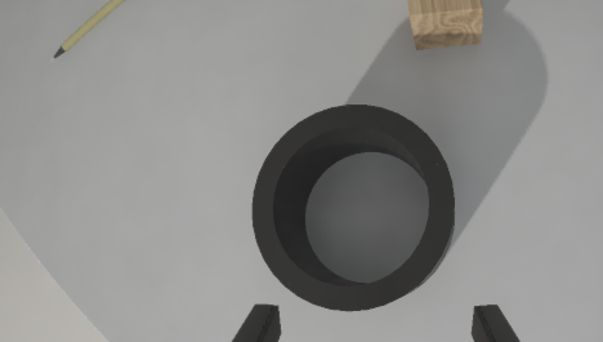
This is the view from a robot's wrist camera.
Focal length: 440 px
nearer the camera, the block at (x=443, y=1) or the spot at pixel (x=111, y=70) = The block at (x=443, y=1).
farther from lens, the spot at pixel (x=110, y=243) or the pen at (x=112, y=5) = The pen at (x=112, y=5).
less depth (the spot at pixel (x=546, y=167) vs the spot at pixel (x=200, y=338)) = The spot at pixel (x=546, y=167).
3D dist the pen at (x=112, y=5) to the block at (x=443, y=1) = 29 cm.
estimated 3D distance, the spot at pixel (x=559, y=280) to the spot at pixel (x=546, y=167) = 6 cm.
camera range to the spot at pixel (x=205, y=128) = 30 cm.
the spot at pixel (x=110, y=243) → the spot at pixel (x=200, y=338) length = 10 cm.
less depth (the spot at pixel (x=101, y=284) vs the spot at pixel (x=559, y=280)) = The spot at pixel (x=559, y=280).
